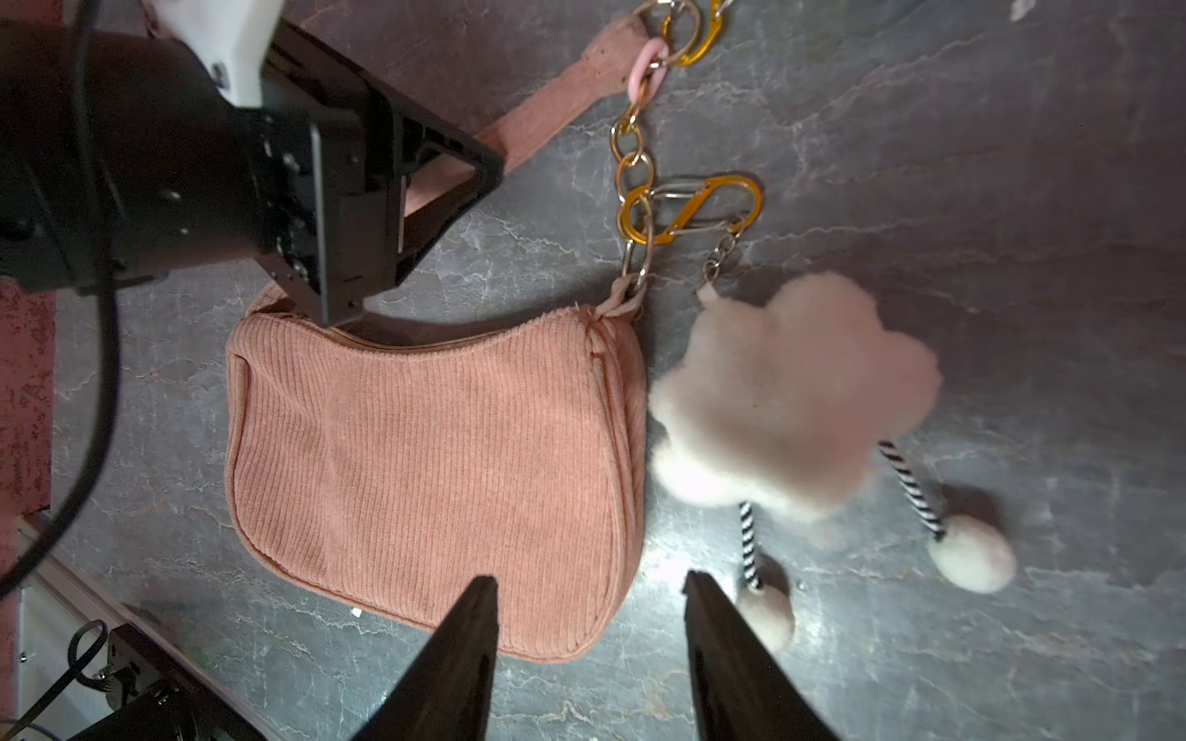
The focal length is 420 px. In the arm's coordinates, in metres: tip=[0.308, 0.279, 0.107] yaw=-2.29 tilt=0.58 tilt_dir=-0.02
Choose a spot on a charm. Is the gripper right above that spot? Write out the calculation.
Charm: at (790, 398)
Going straight down, the gripper lands at: (663, 491)
Offset right in the image ~ 0.045 m
Offset up in the image ~ 0.040 m
Image right, in the arm's axes = (cos(yaw), sin(yaw)) = (cos(-2.29), sin(-2.29)) = (-0.659, -0.752)
Image up, in the arm's axes = (-sin(yaw), cos(yaw)) = (0.752, -0.659)
Move = offset right * image right + offset up * image up = 0.045 * (-0.659, -0.752) + 0.040 * (0.752, -0.659) = (0.000, -0.060) m
Goal = tip + move = (0.308, 0.279) + (0.000, -0.060) = (0.308, 0.219) m
Distance to move = sqrt(0.000**2 + (-0.060)**2) = 0.060 m
Lined up (within 0.02 m)? 0.060 >= 0.02, so no
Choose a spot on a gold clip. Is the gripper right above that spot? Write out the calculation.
Gold clip: at (693, 210)
Going straight down, the gripper lands at: (663, 491)
Offset right in the image ~ 0.009 m
Offset up in the image ~ 0.108 m
Image right, in the arm's axes = (cos(yaw), sin(yaw)) = (cos(-2.29), sin(-2.29)) = (-0.659, -0.752)
Image up, in the arm's axes = (-sin(yaw), cos(yaw)) = (0.752, -0.659)
Move = offset right * image right + offset up * image up = 0.009 * (-0.659, -0.752) + 0.108 * (0.752, -0.659) = (0.075, -0.078) m
Goal = tip + move = (0.308, 0.279) + (0.075, -0.078) = (0.383, 0.201) m
Distance to move = sqrt(0.075**2 + (-0.078)**2) = 0.108 m
Lined up (within 0.02 m)? 0.108 >= 0.02, so no
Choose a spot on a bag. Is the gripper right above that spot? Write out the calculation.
Bag: at (435, 447)
Going straight down, the gripper lands at: (663, 491)
Offset right in the image ~ -0.111 m
Offset up in the image ~ 0.007 m
Image right, in the arm's axes = (cos(yaw), sin(yaw)) = (cos(-2.29), sin(-2.29)) = (-0.659, -0.752)
Image up, in the arm's axes = (-sin(yaw), cos(yaw)) = (0.752, -0.659)
Move = offset right * image right + offset up * image up = -0.111 * (-0.659, -0.752) + 0.007 * (0.752, -0.659) = (0.078, 0.079) m
Goal = tip + move = (0.308, 0.279) + (0.078, 0.079) = (0.386, 0.358) m
Distance to move = sqrt(0.078**2 + 0.079**2) = 0.111 m
Lined up (within 0.02 m)? 0.111 >= 0.02, so no
